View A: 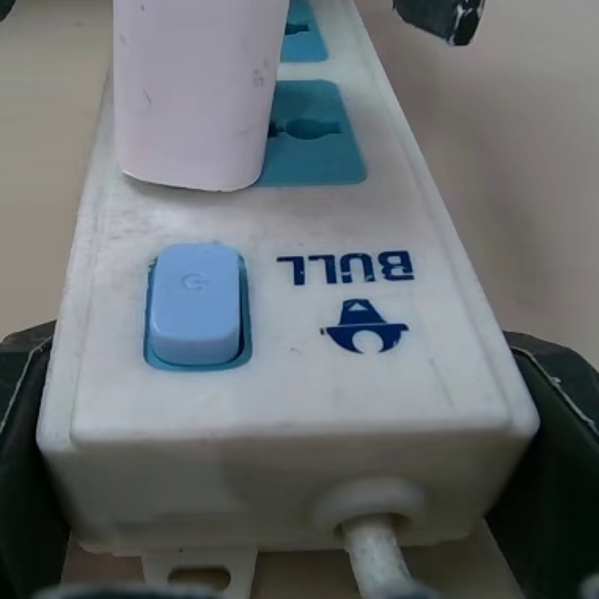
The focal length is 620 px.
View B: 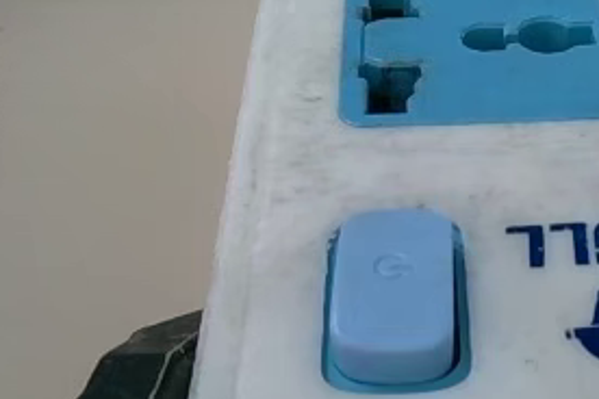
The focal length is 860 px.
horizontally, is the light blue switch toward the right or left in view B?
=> Right.
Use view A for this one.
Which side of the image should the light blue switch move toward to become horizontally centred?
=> Right.
